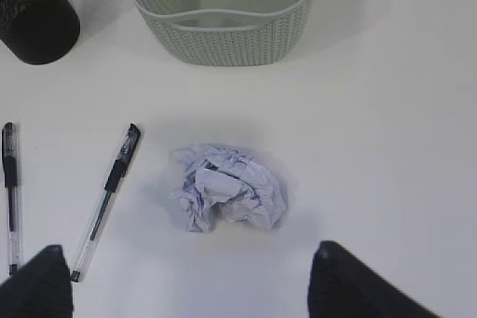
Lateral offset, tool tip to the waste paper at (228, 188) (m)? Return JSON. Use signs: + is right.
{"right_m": 0.04}

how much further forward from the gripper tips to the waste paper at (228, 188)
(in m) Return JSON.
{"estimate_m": 0.21}

